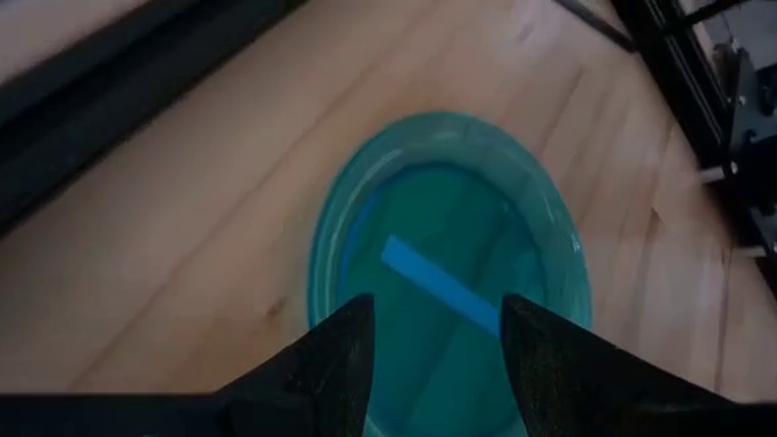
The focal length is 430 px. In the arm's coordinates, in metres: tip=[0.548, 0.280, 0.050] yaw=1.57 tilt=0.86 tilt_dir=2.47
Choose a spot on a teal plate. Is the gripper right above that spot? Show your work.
Teal plate: at (442, 266)
Going straight down, the gripper lands at: (353, 332)
Error right in the picture ≈ 0.040 m
Error up in the picture ≈ 0.028 m
Picture right, in the arm's axes = (cos(yaw), sin(yaw)) = (cos(1.57), sin(1.57)) = (0.001, 1.000)
Picture up, in the arm's axes = (-sin(yaw), cos(yaw)) = (-1.000, 0.001)
Move = error right × picture right + error up × picture up = 0.040 × (0.001, 1.000) + 0.028 × (-1.000, 0.001) = (-0.028, 0.040) m
New position = tip + move = (0.548, 0.280) + (-0.028, 0.040) = (0.520, 0.320) m
Distance to move = √((-0.028)² + 0.040²) = 0.049 m
Lined up (within 0.02 m)? 0.049 ≥ 0.02, so no
